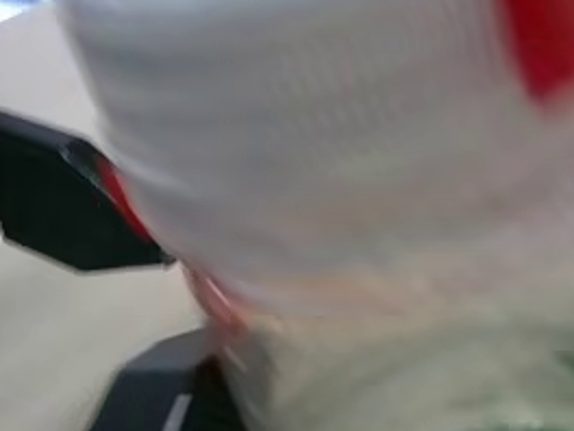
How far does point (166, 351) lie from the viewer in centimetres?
8.1

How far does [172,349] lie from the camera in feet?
0.27

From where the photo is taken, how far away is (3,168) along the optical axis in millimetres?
187

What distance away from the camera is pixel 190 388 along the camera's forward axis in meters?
0.07

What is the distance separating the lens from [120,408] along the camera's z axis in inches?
2.94

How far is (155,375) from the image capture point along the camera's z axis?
78mm

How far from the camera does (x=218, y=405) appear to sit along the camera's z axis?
80 mm
